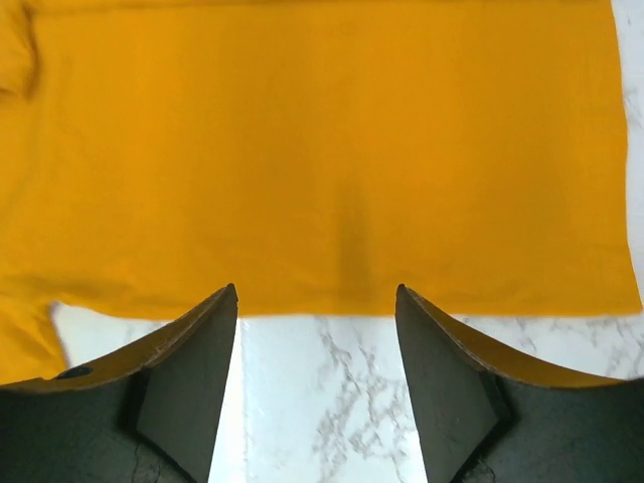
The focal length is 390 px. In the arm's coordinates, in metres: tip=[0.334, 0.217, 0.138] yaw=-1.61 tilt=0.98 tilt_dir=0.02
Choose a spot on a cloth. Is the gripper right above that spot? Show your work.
Cloth: at (316, 155)
Spot straight below the gripper: (333, 292)
Offset right in the image ≈ -0.011 m
Offset up in the image ≈ 0.097 m
Image right, in the arm's axes = (cos(yaw), sin(yaw)) = (cos(-1.61), sin(-1.61)) = (-0.039, -0.999)
Image up, in the arm's axes = (-sin(yaw), cos(yaw)) = (0.999, -0.039)
Move = offset right * image right + offset up * image up = -0.011 * (-0.039, -0.999) + 0.097 * (0.999, -0.039) = (0.097, 0.007) m
Goal = tip + move = (0.334, 0.217) + (0.097, 0.007) = (0.431, 0.224) m
Distance to move = sqrt(0.097^2 + 0.007^2) = 0.097 m
Lined up (within 0.02 m)? 0.097 >= 0.02, so no
